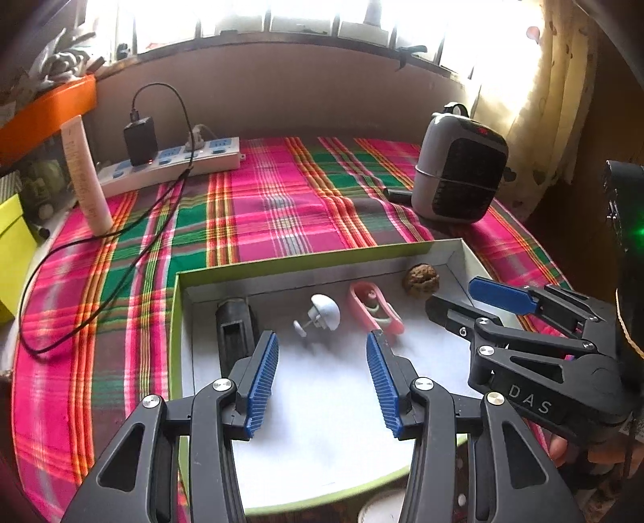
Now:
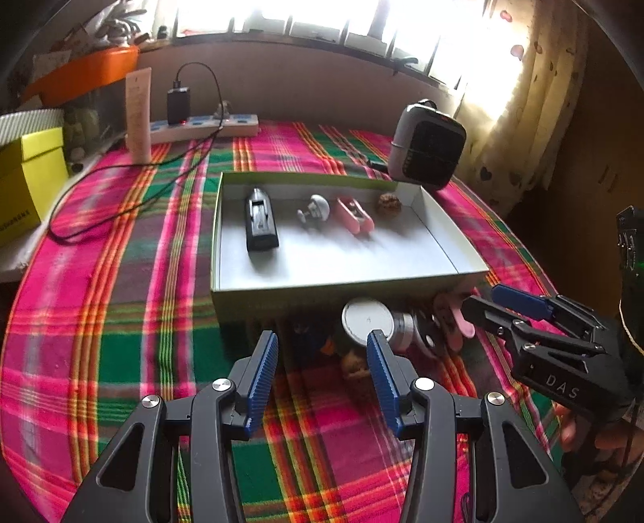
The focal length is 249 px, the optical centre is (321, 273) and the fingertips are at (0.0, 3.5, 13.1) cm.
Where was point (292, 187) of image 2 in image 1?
[285, 276]
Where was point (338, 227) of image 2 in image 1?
[354, 334]
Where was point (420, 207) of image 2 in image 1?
[459, 267]
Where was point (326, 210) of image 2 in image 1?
[335, 318]
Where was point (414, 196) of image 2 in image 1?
[452, 252]
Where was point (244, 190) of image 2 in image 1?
[217, 292]
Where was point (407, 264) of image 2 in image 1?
[447, 375]
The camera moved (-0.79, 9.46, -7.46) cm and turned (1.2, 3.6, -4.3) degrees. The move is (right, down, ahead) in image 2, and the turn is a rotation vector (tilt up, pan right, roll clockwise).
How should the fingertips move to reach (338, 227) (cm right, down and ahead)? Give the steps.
Same point in image 1: (354, 334)
Lens distortion: small
Corrected for the turn = (354, 334) rotated by (-1.2, -3.6, 4.3) degrees = (333, 341)
Disparity in y = 341 - 227 = 114 px
Pixels from centre = 341 - 273 = 68 px
Depth = (focal length * move down - pixels from centre * move ahead) / disparity = (249 * 9.46 - 68 * (-7.46)) / 114 = (2355.54 - (-507.28)) / 114 = 2862.82 / 114 = 25.1 cm
Right of the camera = (x - centre x) * depth / focal length = (338 - 321) * 25.1 / 249 = 1.7 cm
Down from the camera = (y - centre y) * depth / focal length = (227 - 273) * 25.1 / 249 = -4.6 cm
From the fingertips = (right, down, depth) - fingertips = (1.7, -4.6, 25.1) - (0.0, 3.5, 13.1) = (1.7, -8.1, 12.0) cm
If I closed now, would that point be between the fingertips? no
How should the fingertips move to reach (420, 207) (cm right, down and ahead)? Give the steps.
Same point in image 1: (459, 267)
Lens distortion: too large to triangulate
Depth ≈ 29.6 cm
Right of the camera ≈ 12.8 cm
Down from the camera ≈ -8.6 cm
From the fingertips = (right, down, depth) - fingertips = (12.8, -8.6, 29.6) - (0.0, 3.5, 13.1) = (12.8, -12.1, 16.5) cm
If I closed now, would that point be between the fingertips? no
